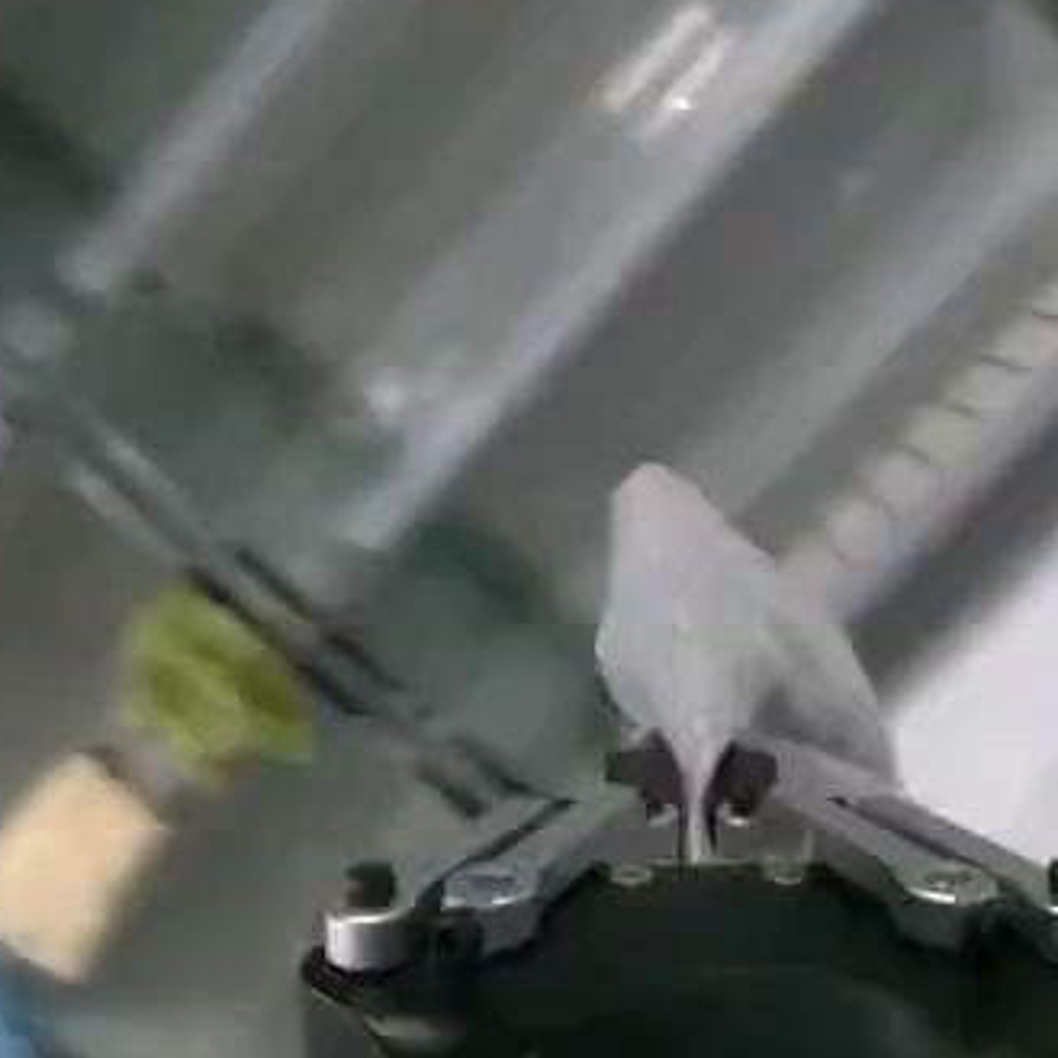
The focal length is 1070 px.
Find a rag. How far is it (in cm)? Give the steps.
Location: (210, 676)
Endpoints: (125, 627), (293, 761)
Apparent size = sqrt((293 - 125)**2 + (761 - 627)**2) = 215 px
True size ~ 20.5 cm
Depth = focal length * true size / apparent size = 1070 * 20.5 / 215 = 102.0 cm
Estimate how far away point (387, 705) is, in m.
0.89
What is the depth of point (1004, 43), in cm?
123.4
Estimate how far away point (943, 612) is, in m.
1.36
